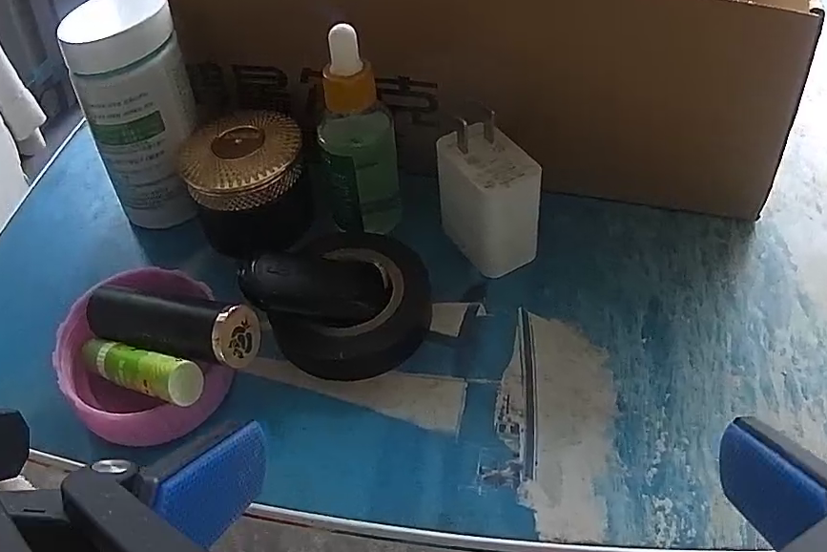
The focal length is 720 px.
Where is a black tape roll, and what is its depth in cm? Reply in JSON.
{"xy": [352, 331], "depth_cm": 26.1}
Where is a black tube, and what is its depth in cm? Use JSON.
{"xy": [166, 327], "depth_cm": 22.6}
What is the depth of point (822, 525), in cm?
7.2
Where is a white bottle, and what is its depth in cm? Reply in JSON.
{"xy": [127, 101], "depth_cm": 26.5}
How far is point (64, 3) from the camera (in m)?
1.08
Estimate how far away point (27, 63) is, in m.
1.03
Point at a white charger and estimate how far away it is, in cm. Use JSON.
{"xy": [488, 189], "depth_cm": 26.6}
